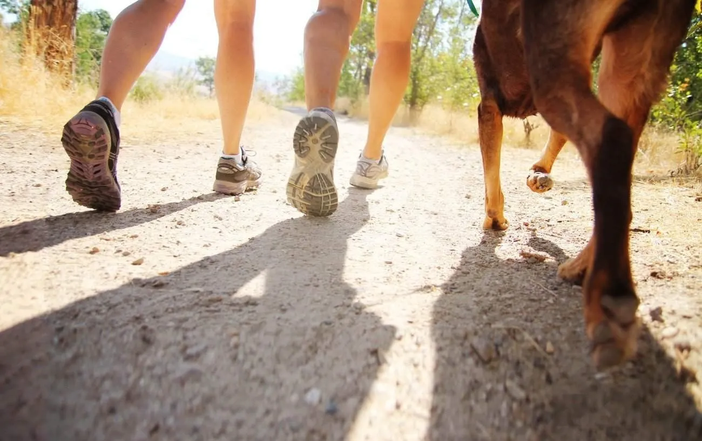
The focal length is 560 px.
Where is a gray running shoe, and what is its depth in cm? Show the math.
Pixel: (236, 175)
Edges: (214, 183), (260, 168)
Size in the image = √((260 − 214)² + (183 − 168)²) = 48 px
Actual size ≈ 15.3 cm
Distance = focal length × actual size / size in the image = 560 × 15.3 / 48 = 178.5 cm
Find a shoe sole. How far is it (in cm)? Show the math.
Pixel: (314, 165)
Edges: (311, 215), (316, 112)
Size in the image = √((316 − 311)² + (215 − 112)²) = 103 px
Actual size ≈ 27.8 cm
Distance = focal length × actual size / size in the image = 560 × 27.8 / 103 = 151.1 cm
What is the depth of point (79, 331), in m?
1.12
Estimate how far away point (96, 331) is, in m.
1.13
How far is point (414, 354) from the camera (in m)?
1.12
